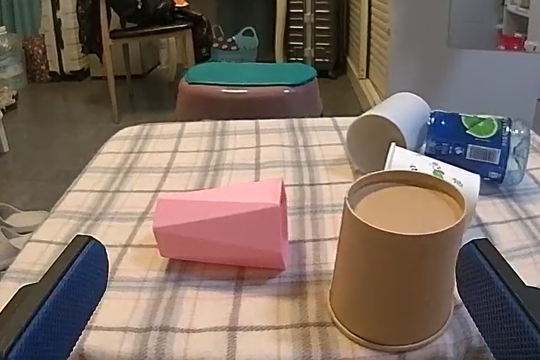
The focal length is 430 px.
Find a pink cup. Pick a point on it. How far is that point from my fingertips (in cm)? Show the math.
Where the fingertips would meet: at (279, 230), depth ≈ 13.1 cm
Pink cup: at (223, 223), depth ≈ 29.2 cm
Ahead = object depth - fingertip depth = 29.2 - 13.1 = 16.1 cm
Right of the fingertips ≈ -4.0 cm
Down from the fingertips ≈ 3.8 cm
Straight-line distance = √(ahead² + right² + down²) = √(16.1² + (-4.0)² + 3.8²) = 17.0 cm
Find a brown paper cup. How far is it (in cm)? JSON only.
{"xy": [398, 268], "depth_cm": 21.6}
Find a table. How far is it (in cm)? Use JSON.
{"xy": [219, 345], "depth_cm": 24.1}
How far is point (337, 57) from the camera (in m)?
2.633
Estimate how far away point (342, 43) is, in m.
2.624
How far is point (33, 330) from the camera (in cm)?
6.7
